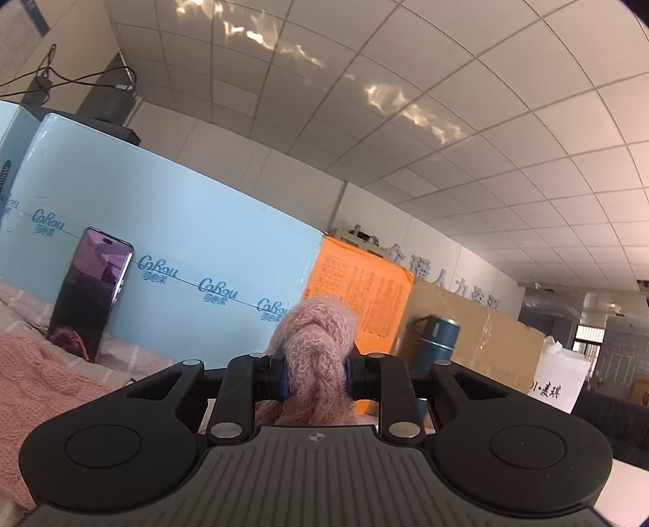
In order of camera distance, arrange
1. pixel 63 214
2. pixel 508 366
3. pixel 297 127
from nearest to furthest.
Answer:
pixel 63 214 < pixel 508 366 < pixel 297 127

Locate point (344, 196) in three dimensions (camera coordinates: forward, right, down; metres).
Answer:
(4.297, 0.450, -1.072)

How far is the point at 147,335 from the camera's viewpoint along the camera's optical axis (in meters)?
0.346

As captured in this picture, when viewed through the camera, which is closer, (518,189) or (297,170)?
(518,189)

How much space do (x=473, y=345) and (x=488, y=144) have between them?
2.393 metres

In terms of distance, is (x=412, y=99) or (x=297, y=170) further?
(x=297, y=170)

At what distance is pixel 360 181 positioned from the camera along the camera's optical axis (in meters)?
4.115

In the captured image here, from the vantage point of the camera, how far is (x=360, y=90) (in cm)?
224.3

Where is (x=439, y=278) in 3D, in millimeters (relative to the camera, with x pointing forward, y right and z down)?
(4716, 2082, 137)

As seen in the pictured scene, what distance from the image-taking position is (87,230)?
0.968ft

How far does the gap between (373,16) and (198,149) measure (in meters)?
3.049

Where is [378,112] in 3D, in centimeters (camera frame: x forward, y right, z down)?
(245.9, 59.1, -144.1)

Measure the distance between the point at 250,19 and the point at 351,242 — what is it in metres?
2.880

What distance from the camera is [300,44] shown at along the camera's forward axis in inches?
74.21

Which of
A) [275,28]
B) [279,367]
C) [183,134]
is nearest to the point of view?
[279,367]

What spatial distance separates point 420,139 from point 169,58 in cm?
276.1

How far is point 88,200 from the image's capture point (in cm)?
29.9

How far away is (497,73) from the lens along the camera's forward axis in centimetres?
141.7

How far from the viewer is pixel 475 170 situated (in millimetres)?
2660

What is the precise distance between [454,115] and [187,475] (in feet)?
8.791

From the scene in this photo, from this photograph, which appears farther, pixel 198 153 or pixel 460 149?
pixel 198 153

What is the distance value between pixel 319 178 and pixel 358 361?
4336 mm

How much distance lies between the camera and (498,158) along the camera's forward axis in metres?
2.289
